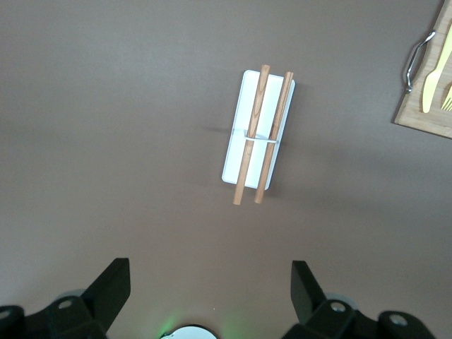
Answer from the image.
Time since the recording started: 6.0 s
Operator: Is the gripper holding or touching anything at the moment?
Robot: No, the gripper isn't holding or touching anything.
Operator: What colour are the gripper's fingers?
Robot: The gripper's fingers are black.
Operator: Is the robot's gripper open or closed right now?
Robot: The gripper is open, with its two fingers spread wide apart.
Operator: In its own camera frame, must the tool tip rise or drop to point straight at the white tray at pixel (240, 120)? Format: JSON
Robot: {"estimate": "up"}
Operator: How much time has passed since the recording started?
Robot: 6.0 s have passed since the recording started.
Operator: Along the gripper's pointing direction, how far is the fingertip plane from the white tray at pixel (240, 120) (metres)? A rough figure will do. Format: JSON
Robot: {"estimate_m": 0.43}
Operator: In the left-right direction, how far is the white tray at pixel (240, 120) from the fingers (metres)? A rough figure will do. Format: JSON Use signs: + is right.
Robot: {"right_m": 0.04}
